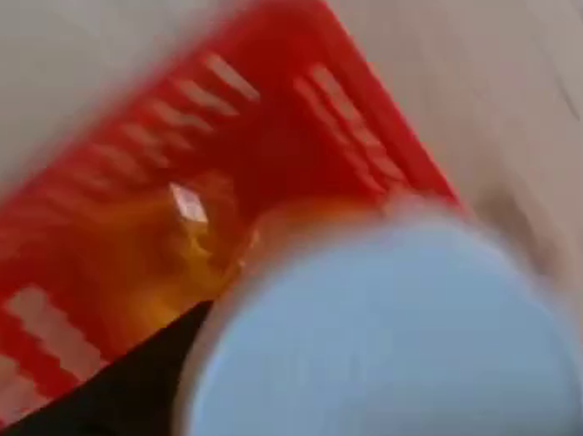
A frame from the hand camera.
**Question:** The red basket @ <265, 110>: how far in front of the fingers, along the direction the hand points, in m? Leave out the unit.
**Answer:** 0.051

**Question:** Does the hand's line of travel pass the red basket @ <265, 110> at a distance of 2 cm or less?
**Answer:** No.

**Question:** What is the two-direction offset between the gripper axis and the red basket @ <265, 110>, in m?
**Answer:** left: 0.018, up: 0.035

